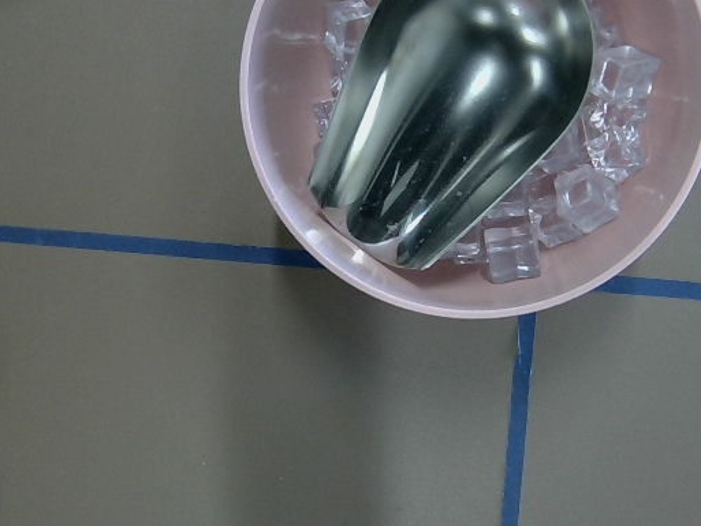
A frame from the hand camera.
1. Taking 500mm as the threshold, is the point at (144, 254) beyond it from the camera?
No.
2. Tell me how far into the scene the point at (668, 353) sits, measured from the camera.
Approx. 345mm.
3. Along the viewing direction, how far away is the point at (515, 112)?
Approx. 275mm.
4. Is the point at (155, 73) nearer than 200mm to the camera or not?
No.
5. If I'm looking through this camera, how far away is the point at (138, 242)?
Approx. 382mm.
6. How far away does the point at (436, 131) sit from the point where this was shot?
Approx. 287mm.
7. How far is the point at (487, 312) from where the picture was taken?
Approx. 263mm.
